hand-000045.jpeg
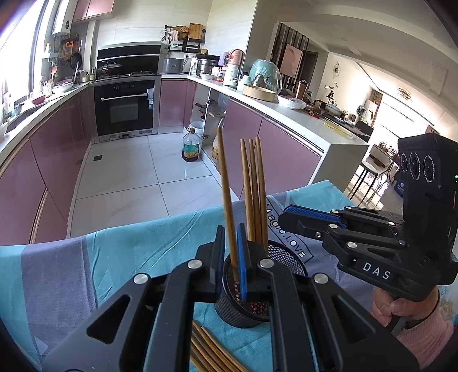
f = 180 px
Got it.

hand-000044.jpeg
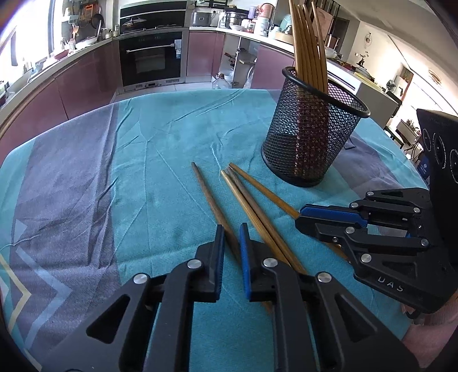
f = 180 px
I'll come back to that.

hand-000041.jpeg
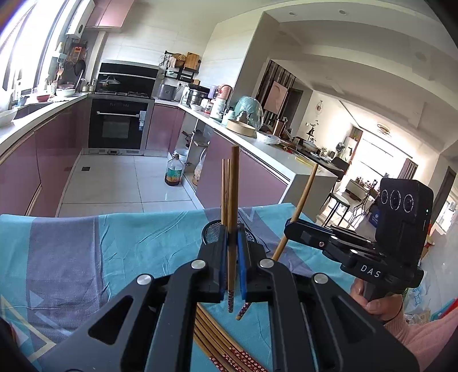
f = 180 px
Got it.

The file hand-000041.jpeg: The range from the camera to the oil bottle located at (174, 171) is 5.4 feet.
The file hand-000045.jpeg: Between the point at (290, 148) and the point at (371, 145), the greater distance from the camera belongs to the point at (371, 145).
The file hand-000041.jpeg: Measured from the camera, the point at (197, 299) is 0.2 feet away.
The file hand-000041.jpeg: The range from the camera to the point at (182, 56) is 6.3 feet.
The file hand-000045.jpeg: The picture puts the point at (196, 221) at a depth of 0.9 feet.
